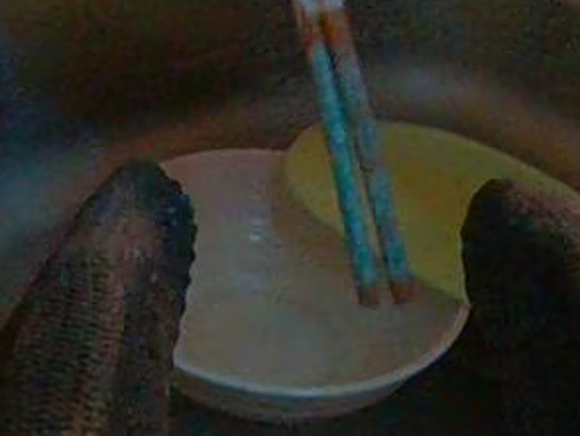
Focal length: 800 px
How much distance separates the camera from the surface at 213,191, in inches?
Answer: about 15.7 in
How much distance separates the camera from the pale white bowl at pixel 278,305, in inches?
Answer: about 14.4 in
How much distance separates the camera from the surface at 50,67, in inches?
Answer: about 16.2 in
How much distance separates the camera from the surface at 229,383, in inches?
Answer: about 11.2 in
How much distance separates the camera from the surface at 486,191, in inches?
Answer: about 3.9 in
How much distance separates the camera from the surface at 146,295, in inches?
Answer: about 3.0 in
